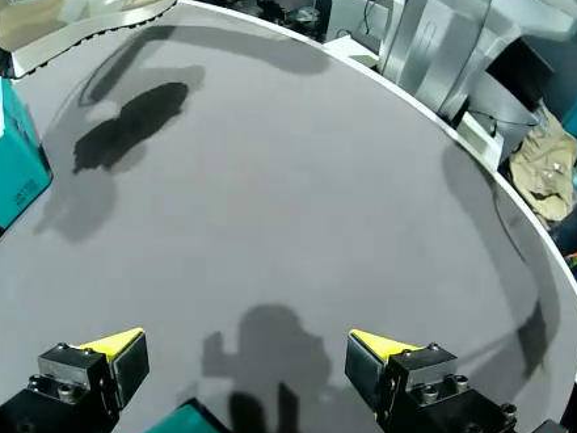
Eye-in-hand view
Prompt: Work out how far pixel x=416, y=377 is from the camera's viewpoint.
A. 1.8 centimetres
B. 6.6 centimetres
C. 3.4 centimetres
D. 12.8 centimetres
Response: B

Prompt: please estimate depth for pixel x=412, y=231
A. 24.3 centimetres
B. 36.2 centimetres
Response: B

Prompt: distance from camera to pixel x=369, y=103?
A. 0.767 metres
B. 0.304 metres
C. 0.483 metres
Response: C

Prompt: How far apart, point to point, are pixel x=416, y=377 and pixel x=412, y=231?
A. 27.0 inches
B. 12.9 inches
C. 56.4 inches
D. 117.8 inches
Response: B

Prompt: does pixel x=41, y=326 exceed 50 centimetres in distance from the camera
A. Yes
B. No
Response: B

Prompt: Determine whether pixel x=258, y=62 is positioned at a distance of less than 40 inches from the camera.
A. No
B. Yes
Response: B

